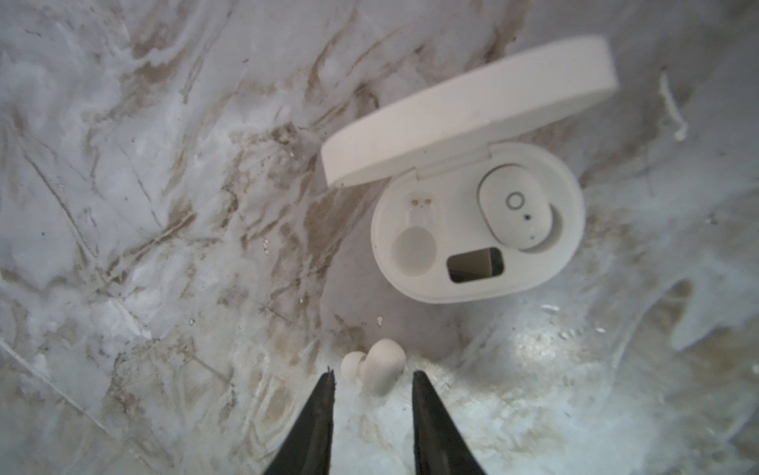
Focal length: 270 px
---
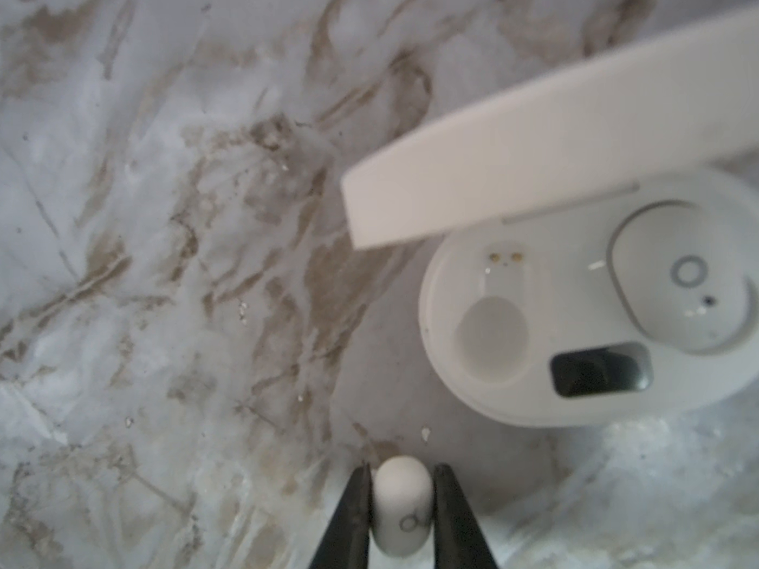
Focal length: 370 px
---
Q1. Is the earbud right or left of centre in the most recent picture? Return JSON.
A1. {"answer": "right"}

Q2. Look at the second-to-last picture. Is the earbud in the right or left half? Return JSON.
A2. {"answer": "right"}

